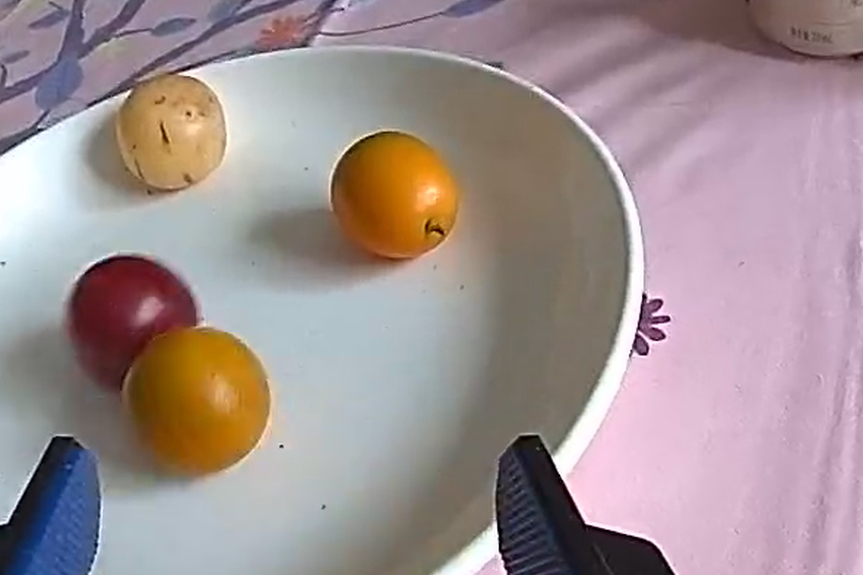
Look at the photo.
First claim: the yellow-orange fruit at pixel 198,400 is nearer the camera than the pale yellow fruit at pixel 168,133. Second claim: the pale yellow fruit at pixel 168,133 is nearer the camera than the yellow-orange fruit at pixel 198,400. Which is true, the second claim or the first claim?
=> The first claim
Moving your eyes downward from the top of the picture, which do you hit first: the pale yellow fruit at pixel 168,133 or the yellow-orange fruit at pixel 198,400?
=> The pale yellow fruit
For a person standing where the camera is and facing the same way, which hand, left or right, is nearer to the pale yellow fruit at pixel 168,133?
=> Left
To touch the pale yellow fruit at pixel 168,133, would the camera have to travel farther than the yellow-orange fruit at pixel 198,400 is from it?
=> Yes
